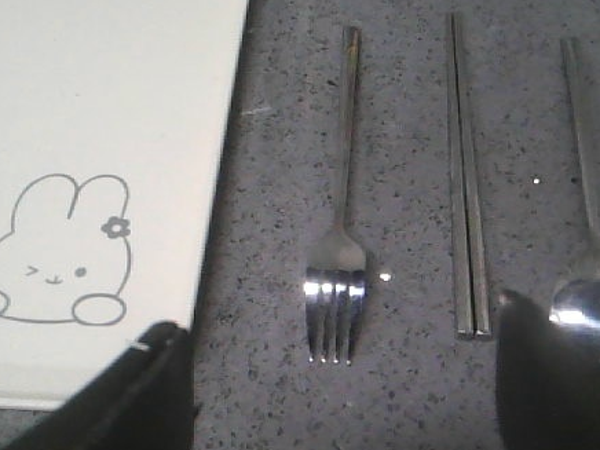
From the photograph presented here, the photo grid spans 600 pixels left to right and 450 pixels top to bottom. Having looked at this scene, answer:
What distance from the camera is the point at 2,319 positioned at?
0.905 feet

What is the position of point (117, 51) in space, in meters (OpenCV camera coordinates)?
(-0.094, -0.090, 0.352)

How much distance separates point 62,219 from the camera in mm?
299

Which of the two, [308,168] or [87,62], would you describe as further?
[87,62]

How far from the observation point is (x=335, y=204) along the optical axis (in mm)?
301

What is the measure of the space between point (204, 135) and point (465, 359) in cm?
15.6

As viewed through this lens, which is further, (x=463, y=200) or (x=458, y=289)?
(x=463, y=200)

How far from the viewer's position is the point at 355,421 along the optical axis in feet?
0.829

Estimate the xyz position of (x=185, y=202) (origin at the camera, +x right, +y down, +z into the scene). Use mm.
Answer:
(-50, -10, 301)

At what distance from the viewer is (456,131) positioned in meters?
0.321

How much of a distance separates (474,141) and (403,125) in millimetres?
34

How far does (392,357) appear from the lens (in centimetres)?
26.5

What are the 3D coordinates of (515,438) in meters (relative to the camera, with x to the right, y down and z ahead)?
(0.034, 0.034, 0.109)

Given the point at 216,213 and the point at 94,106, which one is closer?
the point at 216,213

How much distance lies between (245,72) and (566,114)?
16.2cm

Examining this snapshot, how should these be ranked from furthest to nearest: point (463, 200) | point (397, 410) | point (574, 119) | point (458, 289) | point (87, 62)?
point (87, 62)
point (574, 119)
point (463, 200)
point (458, 289)
point (397, 410)

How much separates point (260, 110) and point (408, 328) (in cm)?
13.0

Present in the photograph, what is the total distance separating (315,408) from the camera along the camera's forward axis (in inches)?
10.07

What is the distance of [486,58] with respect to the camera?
34.7 cm

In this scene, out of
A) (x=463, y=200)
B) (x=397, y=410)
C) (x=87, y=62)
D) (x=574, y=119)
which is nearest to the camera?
(x=397, y=410)

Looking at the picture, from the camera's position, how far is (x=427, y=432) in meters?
0.250

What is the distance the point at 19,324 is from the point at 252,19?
19.4 centimetres

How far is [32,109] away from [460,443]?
0.802ft
